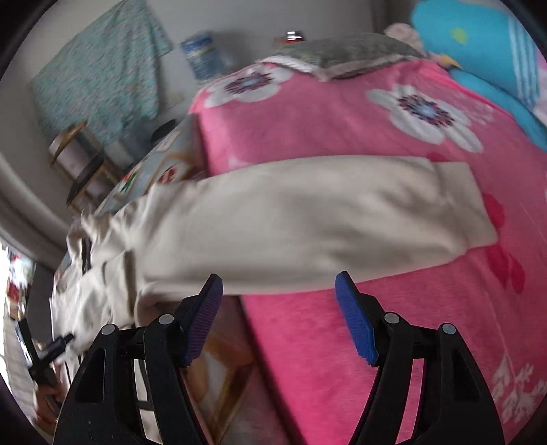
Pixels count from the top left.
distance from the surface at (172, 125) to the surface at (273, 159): 143.3 cm
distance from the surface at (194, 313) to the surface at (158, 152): 44.3 cm
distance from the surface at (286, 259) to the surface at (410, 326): 13.6 cm
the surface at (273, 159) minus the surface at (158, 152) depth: -12.8 cm
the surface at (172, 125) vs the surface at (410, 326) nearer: The surface at (410, 326)
